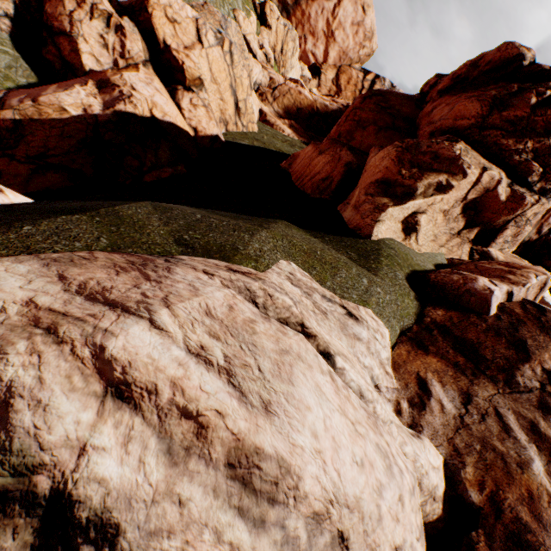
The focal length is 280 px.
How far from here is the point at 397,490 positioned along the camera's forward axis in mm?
1695

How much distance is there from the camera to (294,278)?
14.1 feet

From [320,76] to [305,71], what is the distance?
540 centimetres

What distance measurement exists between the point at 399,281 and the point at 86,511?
17.2ft

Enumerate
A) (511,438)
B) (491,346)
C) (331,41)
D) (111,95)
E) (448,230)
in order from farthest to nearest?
(331,41), (111,95), (448,230), (491,346), (511,438)

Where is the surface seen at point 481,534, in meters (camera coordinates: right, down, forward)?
(2.07, 2.60, 2.77)

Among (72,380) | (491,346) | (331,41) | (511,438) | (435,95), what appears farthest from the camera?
(331,41)

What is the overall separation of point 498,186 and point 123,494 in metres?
10.1

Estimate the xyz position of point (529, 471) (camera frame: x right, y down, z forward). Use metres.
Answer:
(3.00, 2.31, 3.25)

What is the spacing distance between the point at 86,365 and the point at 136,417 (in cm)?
41

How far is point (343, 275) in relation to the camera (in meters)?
4.84

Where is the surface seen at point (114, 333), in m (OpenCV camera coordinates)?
(-0.98, 0.35, 1.68)

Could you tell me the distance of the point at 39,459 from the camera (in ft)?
3.80

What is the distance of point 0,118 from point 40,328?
16.0 m

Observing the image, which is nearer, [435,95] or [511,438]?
[511,438]

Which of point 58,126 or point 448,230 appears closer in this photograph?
point 448,230

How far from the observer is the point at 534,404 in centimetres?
408

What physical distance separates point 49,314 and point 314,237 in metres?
5.31

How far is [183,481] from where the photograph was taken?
4.15 ft

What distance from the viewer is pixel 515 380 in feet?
13.9

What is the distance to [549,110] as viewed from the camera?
7.47m

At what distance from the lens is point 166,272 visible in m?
2.78

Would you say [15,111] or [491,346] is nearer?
[491,346]
